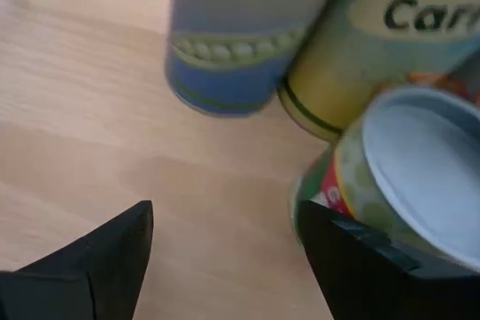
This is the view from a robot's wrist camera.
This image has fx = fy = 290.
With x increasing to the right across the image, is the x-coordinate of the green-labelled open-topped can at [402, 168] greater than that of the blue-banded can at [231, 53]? yes
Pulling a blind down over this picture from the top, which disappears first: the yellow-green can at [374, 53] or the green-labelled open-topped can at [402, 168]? the yellow-green can
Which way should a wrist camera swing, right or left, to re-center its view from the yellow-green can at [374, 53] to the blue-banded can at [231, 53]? left
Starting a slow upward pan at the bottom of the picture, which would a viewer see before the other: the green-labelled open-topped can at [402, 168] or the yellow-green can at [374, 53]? the green-labelled open-topped can
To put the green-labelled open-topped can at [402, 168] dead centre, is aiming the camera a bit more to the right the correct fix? yes
